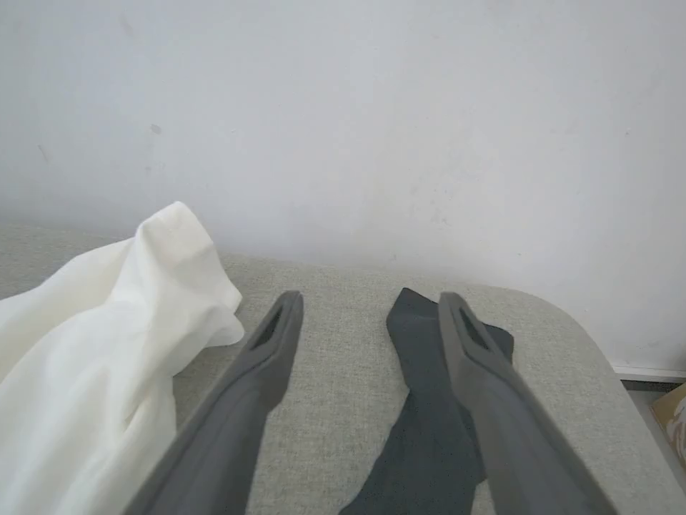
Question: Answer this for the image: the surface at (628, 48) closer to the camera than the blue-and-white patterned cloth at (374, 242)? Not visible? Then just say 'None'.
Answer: None

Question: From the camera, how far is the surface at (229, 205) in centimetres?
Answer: 41.4 centimeters

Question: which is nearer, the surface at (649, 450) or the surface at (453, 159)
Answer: the surface at (649, 450)

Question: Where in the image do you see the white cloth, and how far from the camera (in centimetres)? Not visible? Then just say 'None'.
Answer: (93, 321), 19.5 centimeters

